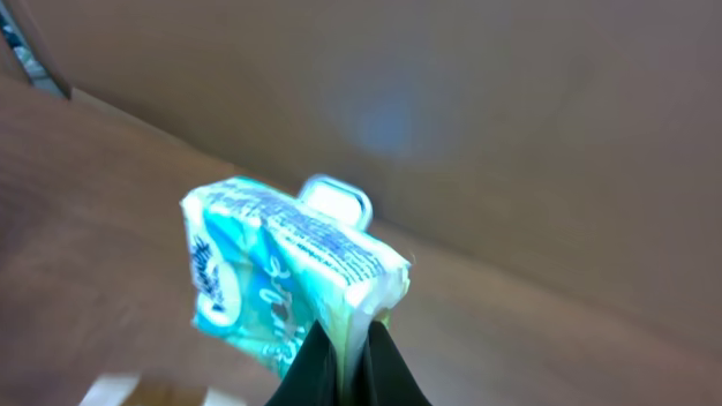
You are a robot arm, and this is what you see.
Give the depth of the surface at 664,252 relative to the camera. Give it in millimeters. Reply in plain English.
Answer: The surface at 664,252 has a depth from the camera of 423 millimetres.
quick q: the surface at 662,316 under 200 millimetres from the cam?
Answer: no
Let me check the distance from the surface at 355,70 to the surface at 38,356. Give it in millimeters. Reply in plain English.
Answer: Taking depth into account, the surface at 355,70 and the surface at 38,356 are 448 millimetres apart.
The surface at 355,70 is how far from the camera in millimeters? Reply in plain English.
Answer: Seen from the camera, the surface at 355,70 lies at a depth of 408 millimetres.
Length of the straight line joining the surface at 690,35 and the surface at 709,160 in millimeters? Reply in plain English.
Answer: The distance separating the surface at 690,35 and the surface at 709,160 is roughly 128 millimetres.
